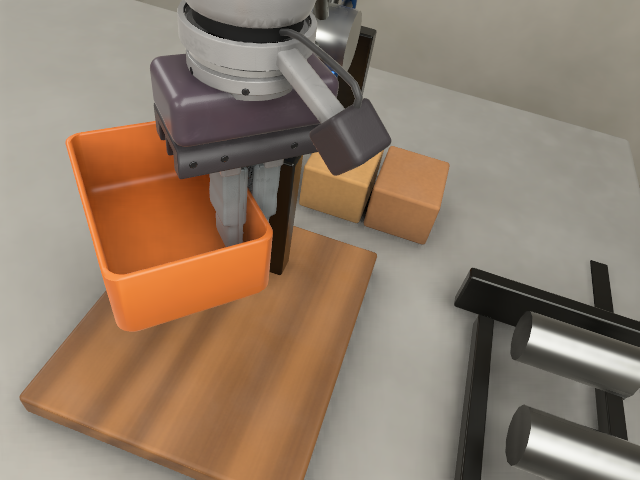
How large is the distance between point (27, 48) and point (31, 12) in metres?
0.125

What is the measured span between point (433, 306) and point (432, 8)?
139.8 cm

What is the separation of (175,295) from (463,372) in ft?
0.951

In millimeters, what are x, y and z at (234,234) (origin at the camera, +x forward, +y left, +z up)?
(339, 59, 4)

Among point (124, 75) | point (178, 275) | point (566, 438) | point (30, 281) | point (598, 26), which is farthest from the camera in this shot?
point (598, 26)

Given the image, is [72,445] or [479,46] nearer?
[72,445]

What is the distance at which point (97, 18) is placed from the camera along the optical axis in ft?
2.745

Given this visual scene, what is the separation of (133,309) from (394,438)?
243mm

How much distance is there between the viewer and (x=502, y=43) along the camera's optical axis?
5.302ft

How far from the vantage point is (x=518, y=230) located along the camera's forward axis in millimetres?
609

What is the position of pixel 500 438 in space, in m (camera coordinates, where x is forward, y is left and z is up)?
(0.421, -0.154, -0.169)

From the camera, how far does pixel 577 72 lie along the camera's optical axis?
160.5 centimetres

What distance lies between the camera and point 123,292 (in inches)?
10.70

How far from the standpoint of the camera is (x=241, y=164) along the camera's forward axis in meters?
0.284

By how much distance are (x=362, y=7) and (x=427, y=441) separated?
158.8 cm

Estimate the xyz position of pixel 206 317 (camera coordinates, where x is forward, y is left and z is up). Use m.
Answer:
(0.434, 0.100, -0.068)

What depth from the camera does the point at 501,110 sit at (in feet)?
2.652

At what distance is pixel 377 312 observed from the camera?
494 mm

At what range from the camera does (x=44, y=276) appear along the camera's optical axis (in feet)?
1.541

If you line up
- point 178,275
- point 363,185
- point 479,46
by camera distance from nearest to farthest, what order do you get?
point 178,275 < point 363,185 < point 479,46

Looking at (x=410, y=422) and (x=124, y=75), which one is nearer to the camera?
(x=410, y=422)

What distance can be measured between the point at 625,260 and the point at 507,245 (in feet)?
0.486
